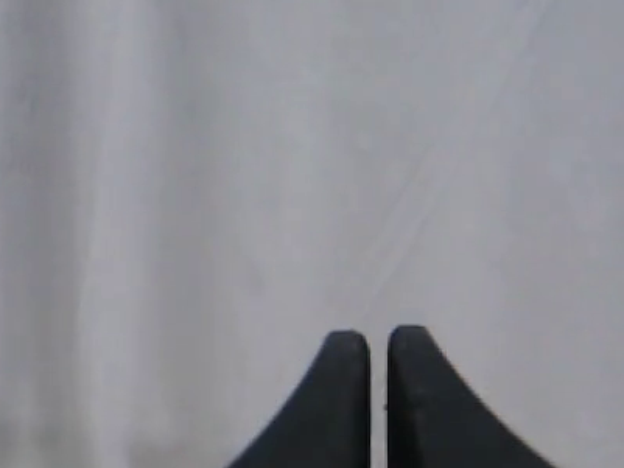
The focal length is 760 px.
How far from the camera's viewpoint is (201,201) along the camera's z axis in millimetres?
800

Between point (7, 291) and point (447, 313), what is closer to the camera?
point (447, 313)

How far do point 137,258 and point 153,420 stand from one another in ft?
0.585

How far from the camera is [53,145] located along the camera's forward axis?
826mm

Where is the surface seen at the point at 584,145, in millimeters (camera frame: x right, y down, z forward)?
(254, -83, 705)

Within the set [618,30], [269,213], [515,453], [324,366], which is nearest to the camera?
[515,453]

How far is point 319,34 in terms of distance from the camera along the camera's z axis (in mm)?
743

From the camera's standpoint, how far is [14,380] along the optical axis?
0.882 metres

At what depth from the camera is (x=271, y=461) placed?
0.258ft

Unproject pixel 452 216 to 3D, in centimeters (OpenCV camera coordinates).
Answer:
(13.7, -1.7, 74.5)

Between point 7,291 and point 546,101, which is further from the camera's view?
point 7,291

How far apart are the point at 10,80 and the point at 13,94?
1.5 cm

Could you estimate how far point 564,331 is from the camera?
2.412ft

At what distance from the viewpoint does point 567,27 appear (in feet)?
2.268

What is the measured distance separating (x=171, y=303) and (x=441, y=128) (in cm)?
33.8

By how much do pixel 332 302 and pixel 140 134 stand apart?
0.264 m

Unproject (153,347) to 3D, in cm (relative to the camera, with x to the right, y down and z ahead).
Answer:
(-17.0, 12.1, 83.9)

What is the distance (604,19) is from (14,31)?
589mm

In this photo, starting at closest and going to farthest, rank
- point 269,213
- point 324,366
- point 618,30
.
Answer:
point 324,366 → point 618,30 → point 269,213

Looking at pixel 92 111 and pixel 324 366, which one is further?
pixel 92 111

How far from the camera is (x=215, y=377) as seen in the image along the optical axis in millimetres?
828

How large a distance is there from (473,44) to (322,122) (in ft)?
0.537

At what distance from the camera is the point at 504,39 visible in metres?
0.705
